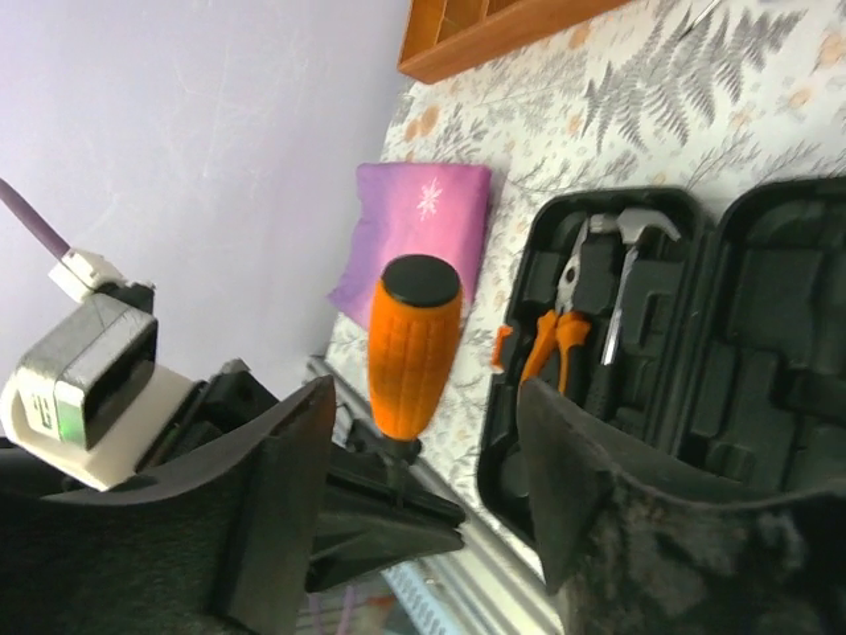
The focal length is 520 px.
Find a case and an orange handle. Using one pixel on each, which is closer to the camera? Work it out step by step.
Case: pixel (740, 332), depth: about 28.1 cm
Orange handle: pixel (413, 344), depth: about 14.2 cm
Depths: 14.2 < 28.1
Closer to the camera: orange handle
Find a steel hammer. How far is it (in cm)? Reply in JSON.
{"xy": [632, 245], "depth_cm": 34.0}
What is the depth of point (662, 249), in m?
0.324
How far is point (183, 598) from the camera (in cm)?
6.6
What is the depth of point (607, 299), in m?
0.346
